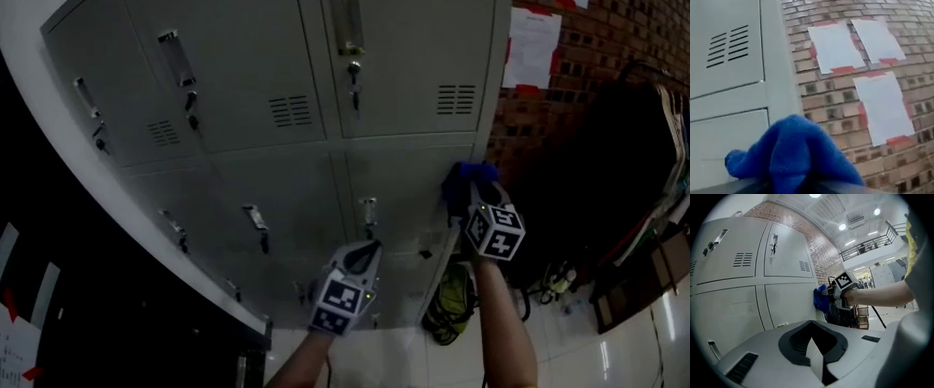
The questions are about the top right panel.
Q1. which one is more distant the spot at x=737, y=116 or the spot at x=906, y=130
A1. The spot at x=906, y=130

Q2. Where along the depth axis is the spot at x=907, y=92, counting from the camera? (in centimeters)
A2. 60.0 centimeters

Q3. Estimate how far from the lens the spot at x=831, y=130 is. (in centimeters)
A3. 53.9 centimeters

